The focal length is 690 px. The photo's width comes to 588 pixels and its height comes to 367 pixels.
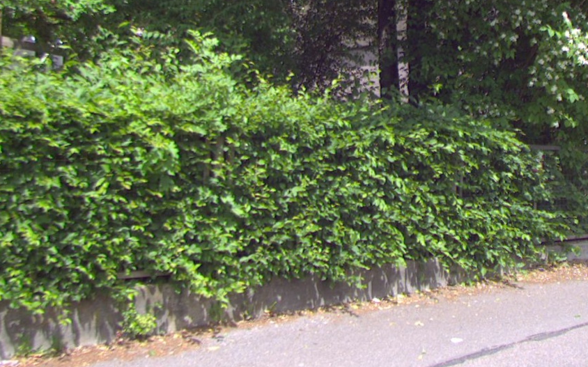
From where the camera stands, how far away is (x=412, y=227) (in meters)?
5.61

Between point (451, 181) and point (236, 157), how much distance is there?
6.95ft

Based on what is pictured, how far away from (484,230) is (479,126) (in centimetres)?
91

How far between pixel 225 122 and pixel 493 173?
9.44 ft

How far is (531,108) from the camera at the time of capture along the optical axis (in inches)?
267

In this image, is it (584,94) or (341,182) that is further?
(584,94)

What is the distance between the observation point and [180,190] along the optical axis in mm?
4673

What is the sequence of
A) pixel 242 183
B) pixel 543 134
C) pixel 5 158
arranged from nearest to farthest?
pixel 5 158
pixel 242 183
pixel 543 134

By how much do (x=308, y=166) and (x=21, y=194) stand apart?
1.99m

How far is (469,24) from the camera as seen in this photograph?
752cm

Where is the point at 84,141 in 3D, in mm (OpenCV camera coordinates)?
(-1267, -254, 4327)

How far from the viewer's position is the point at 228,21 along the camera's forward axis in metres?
6.61

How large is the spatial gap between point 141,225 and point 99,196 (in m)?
0.33

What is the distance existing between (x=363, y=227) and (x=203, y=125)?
1704 mm

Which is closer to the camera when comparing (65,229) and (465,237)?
(65,229)

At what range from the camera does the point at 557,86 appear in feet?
20.6

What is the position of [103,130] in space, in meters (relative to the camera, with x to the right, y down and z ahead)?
(-1.17, -0.32, 4.37)

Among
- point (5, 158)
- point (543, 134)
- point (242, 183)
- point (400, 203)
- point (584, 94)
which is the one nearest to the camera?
point (5, 158)

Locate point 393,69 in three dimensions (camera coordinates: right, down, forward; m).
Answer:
(1.34, -1.45, 9.05)

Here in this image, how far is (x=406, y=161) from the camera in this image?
570cm

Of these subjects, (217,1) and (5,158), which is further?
(217,1)

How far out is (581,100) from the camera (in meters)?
6.64

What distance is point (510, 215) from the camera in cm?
631
